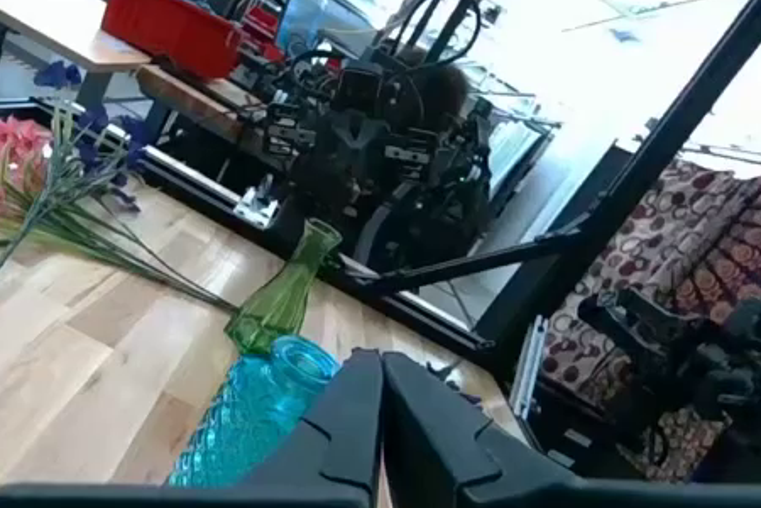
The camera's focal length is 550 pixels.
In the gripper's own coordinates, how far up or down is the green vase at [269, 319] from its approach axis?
13.8 centimetres down

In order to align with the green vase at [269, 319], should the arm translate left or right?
Left

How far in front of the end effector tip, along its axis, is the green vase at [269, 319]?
34.6 centimetres

